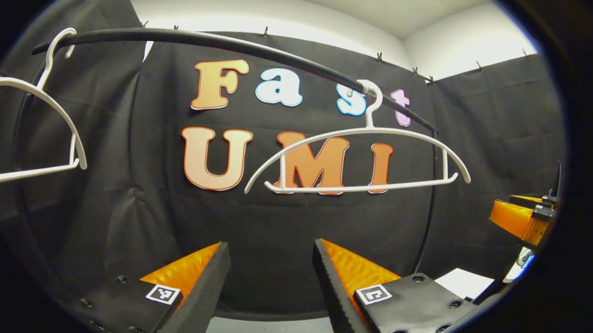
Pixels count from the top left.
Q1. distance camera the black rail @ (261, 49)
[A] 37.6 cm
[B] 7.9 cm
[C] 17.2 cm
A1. C

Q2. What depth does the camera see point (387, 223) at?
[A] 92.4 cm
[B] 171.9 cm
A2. A

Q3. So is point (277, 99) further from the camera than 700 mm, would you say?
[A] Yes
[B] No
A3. A

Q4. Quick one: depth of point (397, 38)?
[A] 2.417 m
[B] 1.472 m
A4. B

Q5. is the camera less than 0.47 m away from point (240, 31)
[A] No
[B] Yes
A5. A

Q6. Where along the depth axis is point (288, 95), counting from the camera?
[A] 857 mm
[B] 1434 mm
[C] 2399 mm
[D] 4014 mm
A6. A

